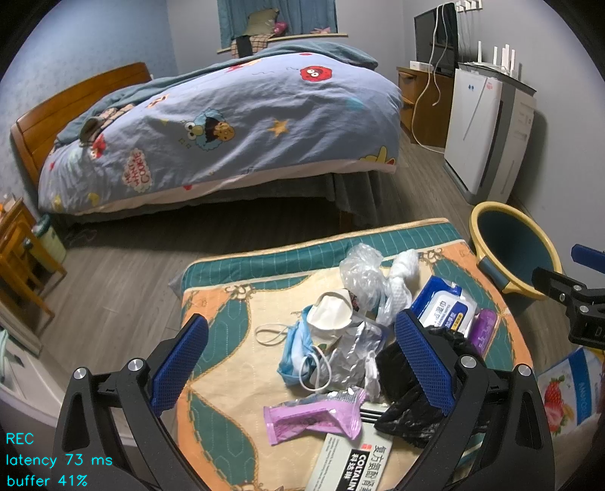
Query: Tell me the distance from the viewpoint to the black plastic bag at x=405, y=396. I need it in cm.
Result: Around 16.9 centimetres.
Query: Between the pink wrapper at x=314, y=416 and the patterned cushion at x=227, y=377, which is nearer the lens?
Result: The pink wrapper.
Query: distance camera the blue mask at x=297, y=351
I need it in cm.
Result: Around 23.7 centimetres.
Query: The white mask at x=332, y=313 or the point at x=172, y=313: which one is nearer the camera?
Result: The white mask at x=332, y=313.
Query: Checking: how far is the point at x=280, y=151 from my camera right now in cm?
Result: Around 50.4 centimetres.
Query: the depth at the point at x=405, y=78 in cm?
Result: Around 112.1 centimetres.
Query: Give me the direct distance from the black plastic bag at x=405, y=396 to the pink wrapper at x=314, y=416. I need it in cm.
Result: Around 9.0 centimetres.
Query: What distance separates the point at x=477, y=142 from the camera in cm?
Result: Around 67.4 centimetres.
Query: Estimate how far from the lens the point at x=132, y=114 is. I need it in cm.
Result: Around 57.5 centimetres.
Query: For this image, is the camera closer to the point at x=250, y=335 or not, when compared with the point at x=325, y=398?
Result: No.
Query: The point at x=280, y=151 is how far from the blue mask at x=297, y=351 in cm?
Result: Around 43.3 centimetres.
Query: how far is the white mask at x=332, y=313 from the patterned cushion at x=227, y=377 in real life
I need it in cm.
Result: Around 16.1 centimetres.
